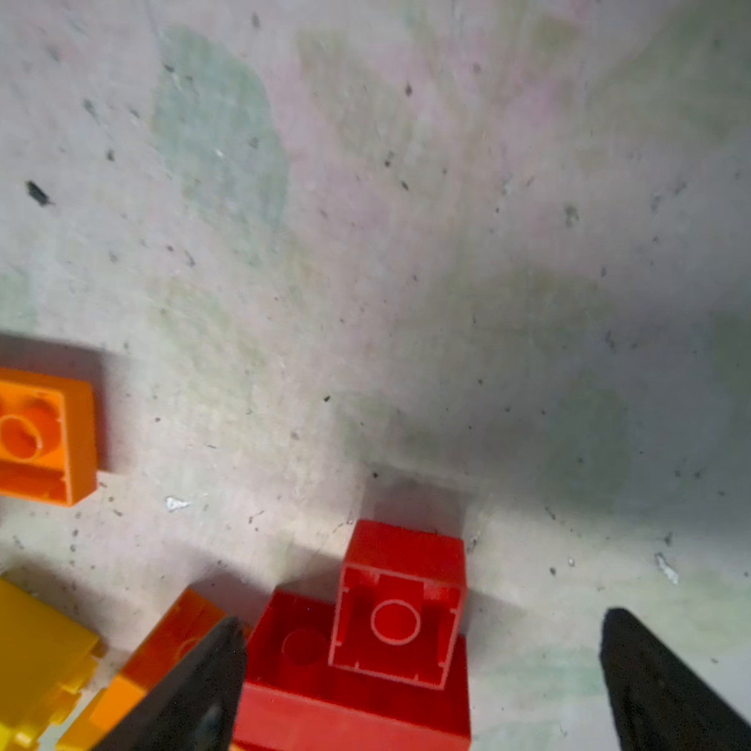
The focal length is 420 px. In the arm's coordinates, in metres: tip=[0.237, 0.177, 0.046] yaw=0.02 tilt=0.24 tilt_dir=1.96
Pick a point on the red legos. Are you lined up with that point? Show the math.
Red legos: at (397, 611)
Going straight down, the gripper lands at: (418, 582)
Offset right in the picture ≈ -0.006 m
Offset up in the picture ≈ -0.009 m
Picture right, in the arm's axes = (cos(yaw), sin(yaw)) = (cos(0.02), sin(0.02)) = (1.000, 0.020)
Picture up, in the arm's axes = (-sin(yaw), cos(yaw)) = (-0.020, 1.000)
Move = offset right × picture right + offset up × picture up = -0.006 × (1.000, 0.020) + (-0.009) × (-0.020, 1.000) = (-0.006, -0.009) m
Target = tip + move = (0.237, 0.177) + (-0.006, -0.009) = (0.231, 0.168) m
Length of the move = √((-0.006)² + (-0.009)²) = 0.011 m
Lined up (within 0.02 m)? 0.011 < 0.02, so yes
